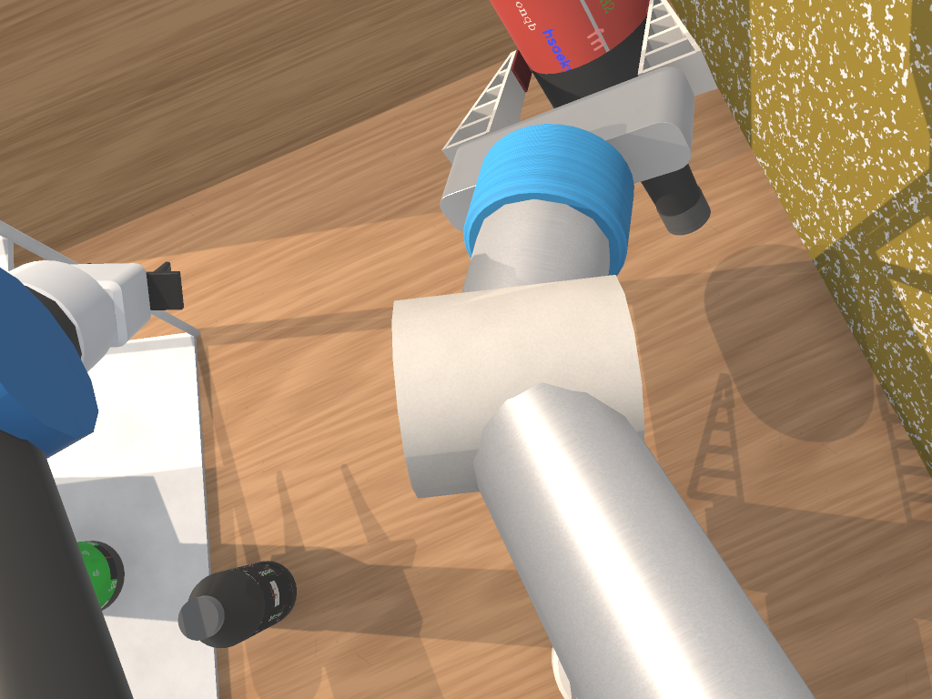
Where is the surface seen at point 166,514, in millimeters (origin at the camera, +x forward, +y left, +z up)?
(775, 284, -156)

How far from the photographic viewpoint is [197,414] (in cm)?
79.1

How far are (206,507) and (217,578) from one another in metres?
0.148

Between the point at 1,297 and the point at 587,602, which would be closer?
the point at 587,602

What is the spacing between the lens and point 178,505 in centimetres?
77.6

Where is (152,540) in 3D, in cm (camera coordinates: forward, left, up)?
(77.2, 29.5, -18.0)

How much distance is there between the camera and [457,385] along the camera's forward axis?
267 millimetres

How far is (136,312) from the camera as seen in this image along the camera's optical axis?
17.26 inches

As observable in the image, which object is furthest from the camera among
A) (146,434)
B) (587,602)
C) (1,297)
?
(146,434)

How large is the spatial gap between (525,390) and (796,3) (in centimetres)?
52.9

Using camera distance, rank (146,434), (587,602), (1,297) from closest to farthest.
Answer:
1. (587,602)
2. (1,297)
3. (146,434)

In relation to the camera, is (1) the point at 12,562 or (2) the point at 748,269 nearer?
(1) the point at 12,562

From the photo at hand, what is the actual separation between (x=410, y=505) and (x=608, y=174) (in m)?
0.503

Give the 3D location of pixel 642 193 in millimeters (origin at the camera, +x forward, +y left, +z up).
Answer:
(816, -175, 155)

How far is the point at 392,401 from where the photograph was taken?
0.790m

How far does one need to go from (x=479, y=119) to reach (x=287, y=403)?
1.464 feet

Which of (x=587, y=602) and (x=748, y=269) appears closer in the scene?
(x=587, y=602)

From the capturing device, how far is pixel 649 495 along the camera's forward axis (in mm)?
238

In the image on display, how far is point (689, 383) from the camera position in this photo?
77.9 cm

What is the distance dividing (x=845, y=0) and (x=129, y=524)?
2.447ft

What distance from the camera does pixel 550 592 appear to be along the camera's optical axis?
0.235 meters

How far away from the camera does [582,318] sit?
0.273 m

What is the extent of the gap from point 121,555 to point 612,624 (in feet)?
2.209
